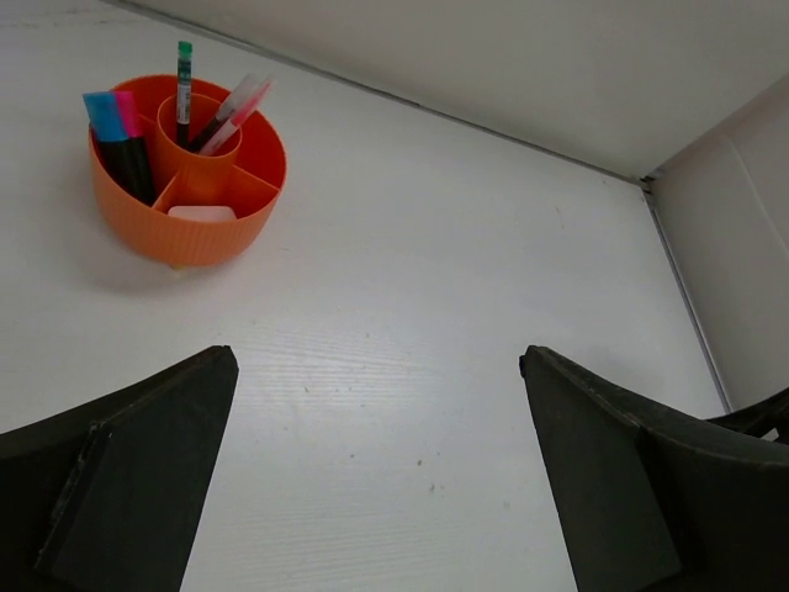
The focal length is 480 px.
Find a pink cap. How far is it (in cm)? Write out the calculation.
Pixel: (125, 98)
Edges: (123, 92), (135, 137)
Size in pixels = sqrt((135 - 123)**2 + (137 - 92)**2) = 47 px
Real size ~ 3.2 cm
Distance = focal length * real size / size in pixels = 480 * 3.2 / 47 = 32.7 cm
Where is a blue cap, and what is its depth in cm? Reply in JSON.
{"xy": [100, 104], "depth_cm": 33.6}
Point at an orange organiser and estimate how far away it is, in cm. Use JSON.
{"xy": [242, 178], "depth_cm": 39.7}
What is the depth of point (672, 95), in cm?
75.5
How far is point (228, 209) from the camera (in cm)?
40.1
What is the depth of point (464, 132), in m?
0.726
